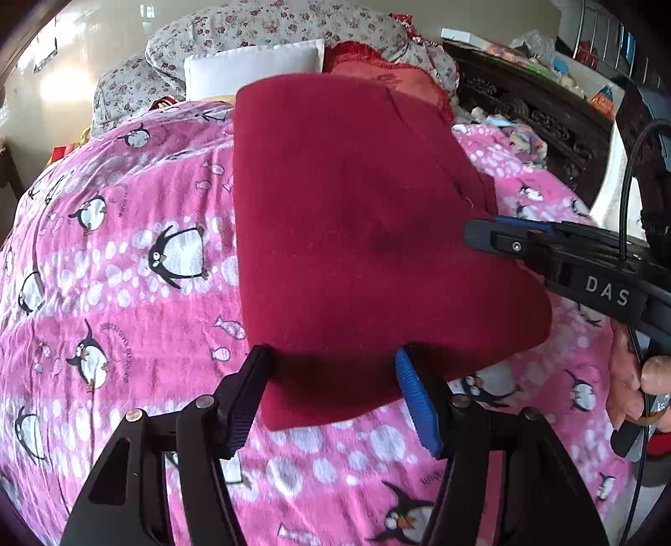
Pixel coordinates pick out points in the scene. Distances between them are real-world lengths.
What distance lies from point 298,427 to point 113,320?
0.518 ft

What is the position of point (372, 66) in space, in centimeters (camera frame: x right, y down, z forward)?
(11.6, -65.2, 57.1)

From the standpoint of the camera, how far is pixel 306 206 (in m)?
0.128

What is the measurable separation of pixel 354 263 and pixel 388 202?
3.9 cm

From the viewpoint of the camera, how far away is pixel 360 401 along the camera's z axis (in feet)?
0.386

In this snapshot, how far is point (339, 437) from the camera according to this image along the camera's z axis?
0.124 metres

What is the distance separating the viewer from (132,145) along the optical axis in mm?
205

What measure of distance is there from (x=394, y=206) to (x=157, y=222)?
17.5 cm

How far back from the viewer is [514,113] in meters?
0.641

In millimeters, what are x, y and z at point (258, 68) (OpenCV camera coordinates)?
(-191, -547, 470)

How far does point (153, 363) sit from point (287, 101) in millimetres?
203

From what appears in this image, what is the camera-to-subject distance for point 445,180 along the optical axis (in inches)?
5.38

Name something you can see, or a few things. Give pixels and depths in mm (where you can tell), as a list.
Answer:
- pink penguin bedspread (126, 252): 155 mm
- dark red fleece garment (357, 210): 128 mm
- dark carved wooden bedframe (537, 114)

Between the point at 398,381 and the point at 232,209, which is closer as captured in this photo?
the point at 398,381

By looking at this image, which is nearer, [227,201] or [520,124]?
[227,201]

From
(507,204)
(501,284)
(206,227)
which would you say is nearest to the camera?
(501,284)

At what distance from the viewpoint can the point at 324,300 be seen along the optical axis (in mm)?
117

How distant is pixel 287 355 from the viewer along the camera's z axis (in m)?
0.115
